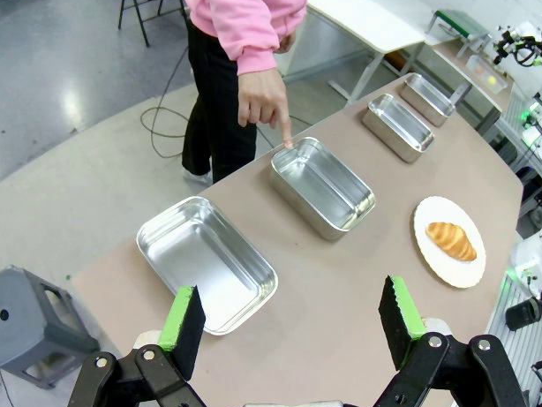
Tell me the distance from the viewpoint to point (316, 396). [meters] Round it. Answer in a sentence.

Looking through the camera, point (316, 396) is about 0.4 meters away.

Please report the distance between the lens and point (30, 98). [meters] Round it. Answer in a sentence.

Relative to the camera, point (30, 98) sits at a depth of 1.6 meters.

Does point (427, 146) appear deeper in the image than point (131, 191)?

no

What distance separates point (436, 306) from the camera, in meters? Round it. Answer in a sentence.

In this image, the depth of point (436, 306) is roughly 0.5 meters.

Compute the depth of point (77, 12) in camera coordinates. [meters] Round it. Answer in a sentence.

The depth at point (77, 12) is 2.1 meters.

What's the distance to point (315, 50) from the camera position, in meters? Round it. Answer in a sentence.

In camera coordinates, point (315, 50) has a depth of 2.2 meters.

